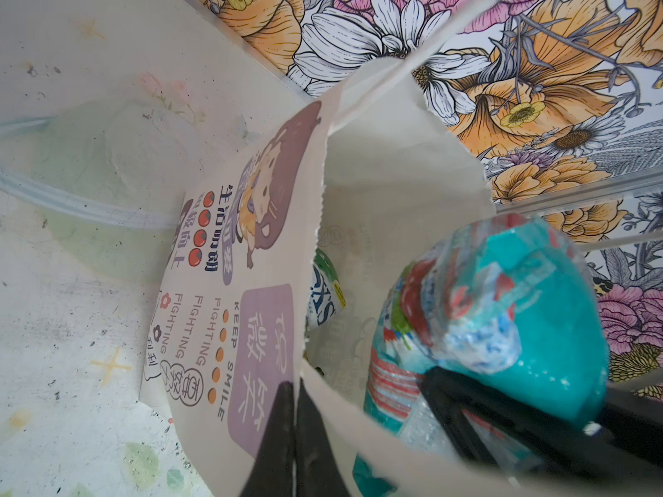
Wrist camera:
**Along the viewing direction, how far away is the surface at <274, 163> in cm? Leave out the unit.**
13.8

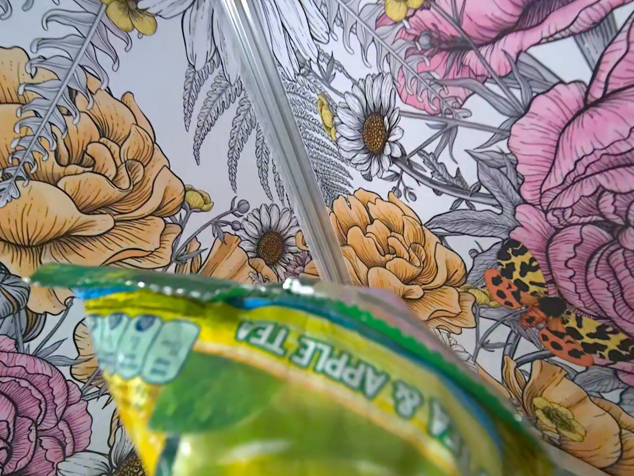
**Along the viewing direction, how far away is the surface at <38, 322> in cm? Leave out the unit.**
39.9

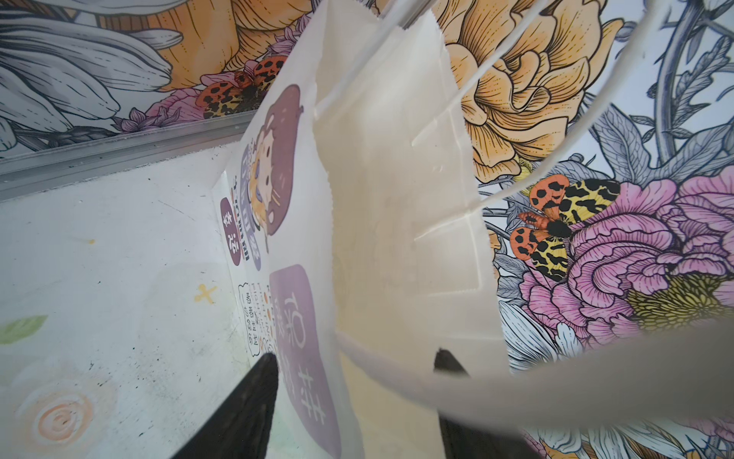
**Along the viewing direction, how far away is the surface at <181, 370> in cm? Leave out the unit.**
26.5

